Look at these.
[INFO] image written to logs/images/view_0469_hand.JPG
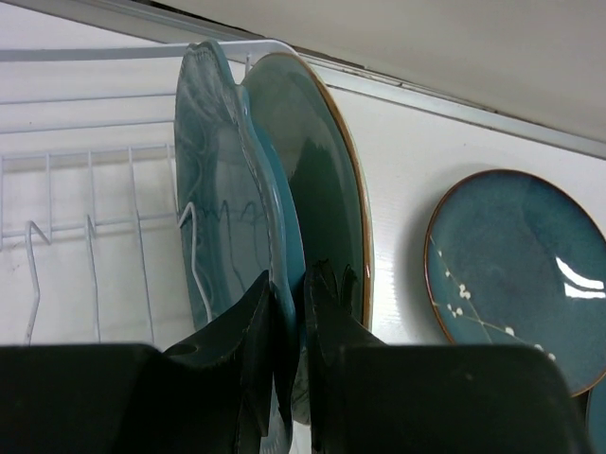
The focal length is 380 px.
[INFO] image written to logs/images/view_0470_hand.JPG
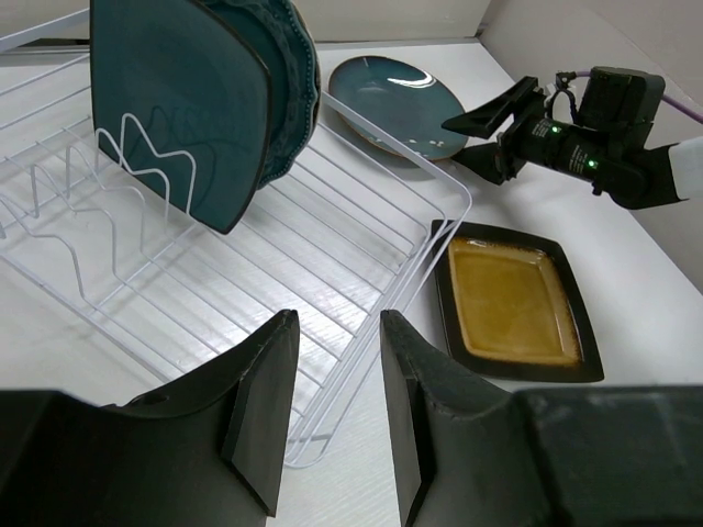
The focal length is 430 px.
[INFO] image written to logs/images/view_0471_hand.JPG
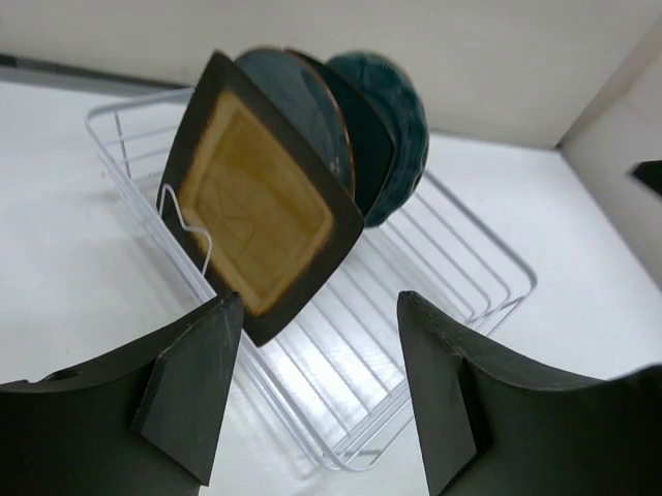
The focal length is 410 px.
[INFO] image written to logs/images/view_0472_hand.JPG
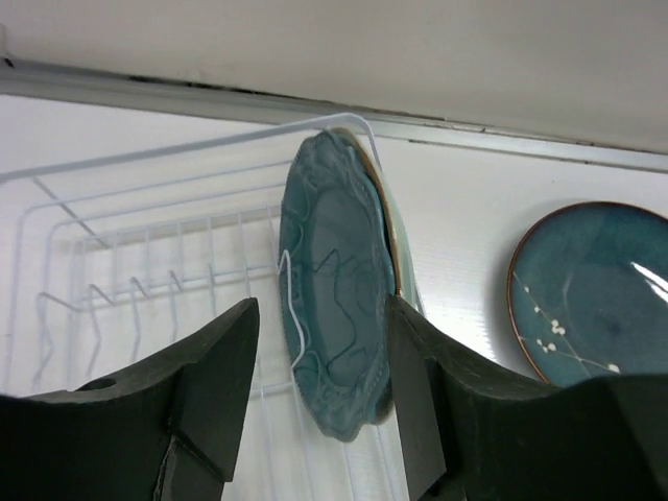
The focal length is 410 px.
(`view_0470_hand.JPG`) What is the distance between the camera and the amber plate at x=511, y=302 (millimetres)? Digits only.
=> 505
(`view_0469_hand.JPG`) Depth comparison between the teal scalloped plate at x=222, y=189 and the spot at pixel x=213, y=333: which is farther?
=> teal scalloped plate at x=222, y=189
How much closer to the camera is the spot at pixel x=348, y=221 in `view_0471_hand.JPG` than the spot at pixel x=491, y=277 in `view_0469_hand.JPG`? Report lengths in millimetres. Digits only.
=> 72
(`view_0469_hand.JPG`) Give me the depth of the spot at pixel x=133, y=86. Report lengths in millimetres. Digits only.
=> 344
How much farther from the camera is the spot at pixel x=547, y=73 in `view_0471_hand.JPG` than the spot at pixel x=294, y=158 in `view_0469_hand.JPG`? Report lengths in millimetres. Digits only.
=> 586
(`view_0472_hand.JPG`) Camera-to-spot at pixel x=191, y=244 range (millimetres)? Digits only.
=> 420
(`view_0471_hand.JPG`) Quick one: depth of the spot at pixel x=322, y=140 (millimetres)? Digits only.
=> 343
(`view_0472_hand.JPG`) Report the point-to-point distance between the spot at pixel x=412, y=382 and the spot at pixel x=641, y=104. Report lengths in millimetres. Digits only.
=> 488
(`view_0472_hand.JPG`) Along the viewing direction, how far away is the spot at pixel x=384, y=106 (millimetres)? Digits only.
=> 486
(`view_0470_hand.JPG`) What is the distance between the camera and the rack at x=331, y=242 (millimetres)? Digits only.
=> 482
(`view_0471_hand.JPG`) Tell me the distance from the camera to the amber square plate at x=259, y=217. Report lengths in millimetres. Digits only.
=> 336
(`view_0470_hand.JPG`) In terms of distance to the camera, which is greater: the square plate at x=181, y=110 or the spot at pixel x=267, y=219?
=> spot at pixel x=267, y=219
